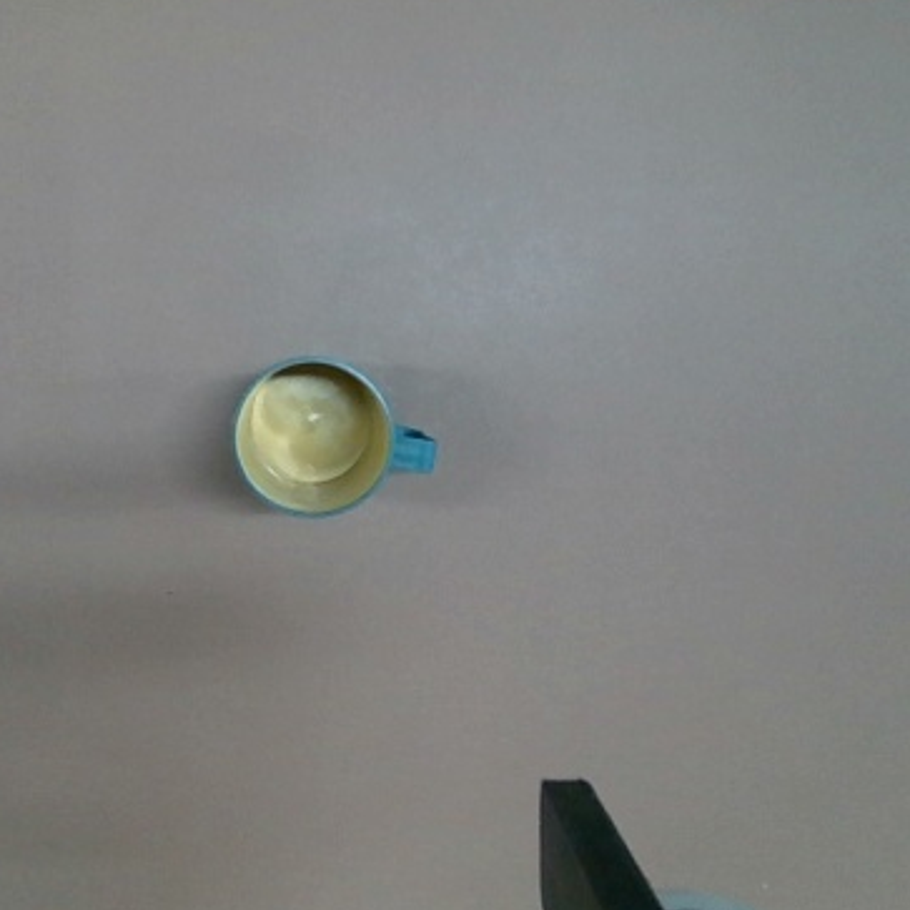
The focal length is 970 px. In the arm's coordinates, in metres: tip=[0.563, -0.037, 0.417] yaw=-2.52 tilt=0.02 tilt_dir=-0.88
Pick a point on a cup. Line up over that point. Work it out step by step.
Cup: pixel (322, 437)
Going straight down, the gripper lands at: (296, 484)
Offset right in the picture ≈ 0.016 m
Offset up in the picture ≈ 0.028 m
Picture right, in the arm's axes = (cos(yaw), sin(yaw)) = (cos(-2.52), sin(-2.52)) = (-0.813, -0.582)
Picture up, in the arm's axes = (-sin(yaw), cos(yaw)) = (0.582, -0.813)
Move = offset right × picture right + offset up × picture up = 0.016 × (-0.813, -0.582) + 0.028 × (0.582, -0.813) = (0.003, -0.032) m
New position = tip + move = (0.563, -0.037) + (0.003, -0.032) = (0.566, -0.069) m
Length of the move = √(0.003² + (-0.032)²) = 0.032 m
Lined up before the move (within 0.02 m)? 0.032 ≥ 0.02, so no
